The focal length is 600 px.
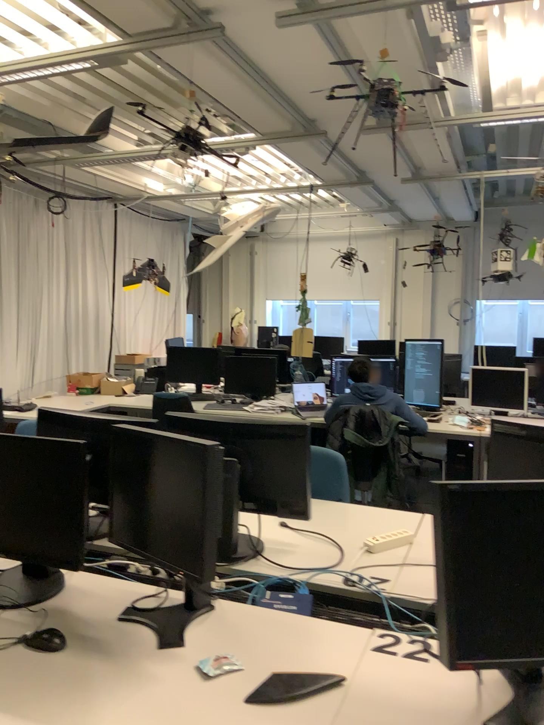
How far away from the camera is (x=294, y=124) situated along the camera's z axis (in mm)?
4074

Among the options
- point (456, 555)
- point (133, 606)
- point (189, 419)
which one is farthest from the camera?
point (189, 419)

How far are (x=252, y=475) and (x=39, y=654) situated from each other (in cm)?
87

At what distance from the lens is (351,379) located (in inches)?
175

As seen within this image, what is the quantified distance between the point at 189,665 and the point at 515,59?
3.74 meters

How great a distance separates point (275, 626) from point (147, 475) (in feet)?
1.73

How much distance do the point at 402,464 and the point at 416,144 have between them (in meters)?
2.36

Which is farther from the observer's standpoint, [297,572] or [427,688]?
[297,572]

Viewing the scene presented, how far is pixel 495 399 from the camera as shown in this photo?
191 inches

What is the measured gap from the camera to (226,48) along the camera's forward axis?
298cm

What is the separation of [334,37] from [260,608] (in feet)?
8.20

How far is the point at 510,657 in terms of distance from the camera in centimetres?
119

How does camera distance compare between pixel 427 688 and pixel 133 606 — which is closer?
pixel 427 688

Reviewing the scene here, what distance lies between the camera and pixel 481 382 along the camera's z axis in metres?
4.90

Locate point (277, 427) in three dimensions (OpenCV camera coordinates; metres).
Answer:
(0.02, 0.25, 2.08)

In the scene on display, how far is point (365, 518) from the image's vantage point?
2.43m

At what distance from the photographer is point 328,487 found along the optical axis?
274cm

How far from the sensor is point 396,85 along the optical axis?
94.6 inches

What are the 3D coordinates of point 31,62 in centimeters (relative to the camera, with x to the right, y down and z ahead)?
(-126, -153, 316)

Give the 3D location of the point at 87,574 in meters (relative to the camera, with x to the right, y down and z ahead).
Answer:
(-0.58, 0.70, 1.92)

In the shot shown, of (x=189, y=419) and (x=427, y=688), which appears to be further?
(x=189, y=419)

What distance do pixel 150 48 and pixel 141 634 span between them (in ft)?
8.28

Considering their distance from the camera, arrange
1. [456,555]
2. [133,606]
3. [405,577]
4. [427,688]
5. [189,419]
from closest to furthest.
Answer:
[456,555]
[427,688]
[133,606]
[405,577]
[189,419]
